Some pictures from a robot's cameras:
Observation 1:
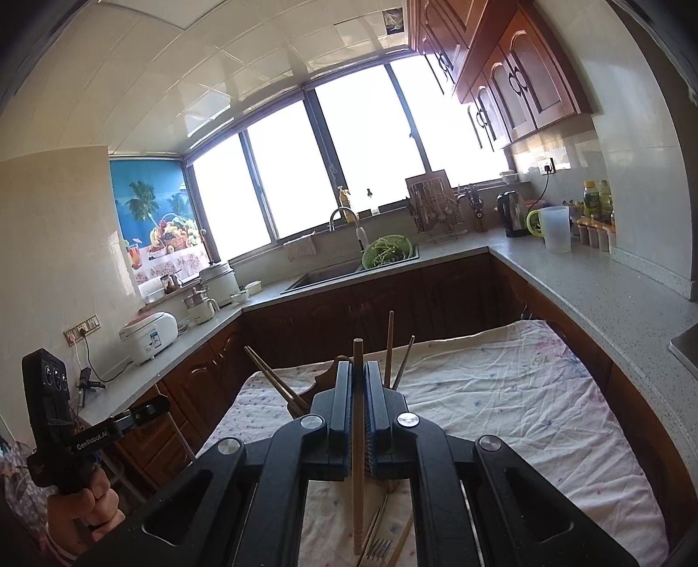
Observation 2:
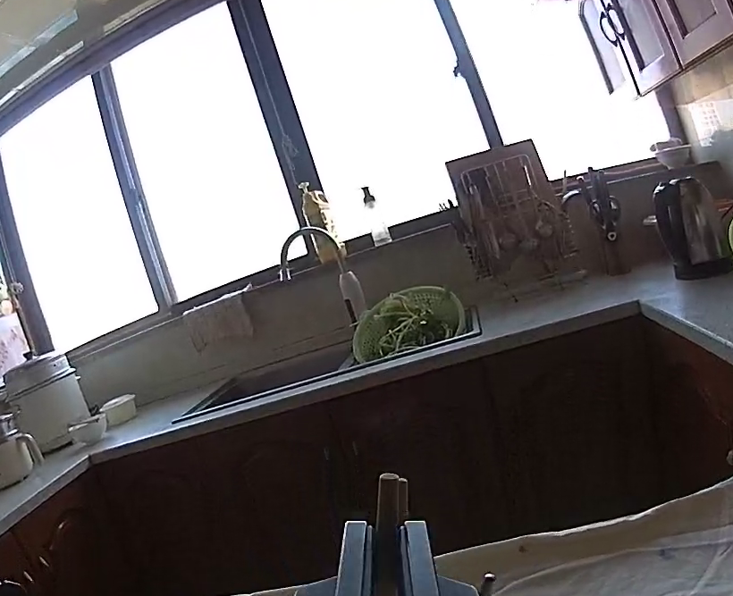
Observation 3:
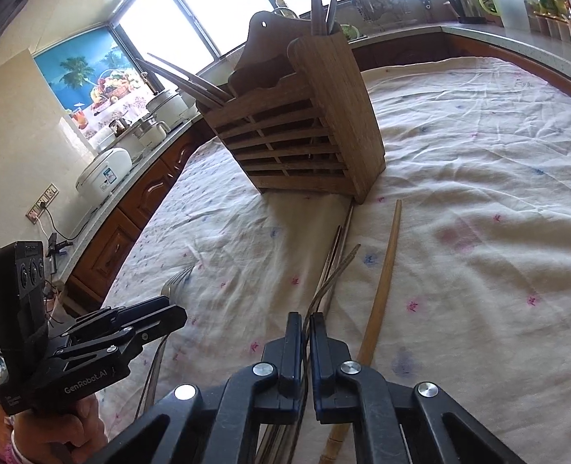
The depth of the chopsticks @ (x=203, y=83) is 0.22 metres.
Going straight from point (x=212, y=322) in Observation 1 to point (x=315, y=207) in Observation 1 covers 1.17 metres.
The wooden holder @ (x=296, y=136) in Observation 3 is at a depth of 0.19 metres.
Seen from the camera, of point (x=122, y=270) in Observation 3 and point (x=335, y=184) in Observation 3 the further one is point (x=122, y=270) in Observation 3.
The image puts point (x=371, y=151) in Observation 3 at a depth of 0.20 metres.
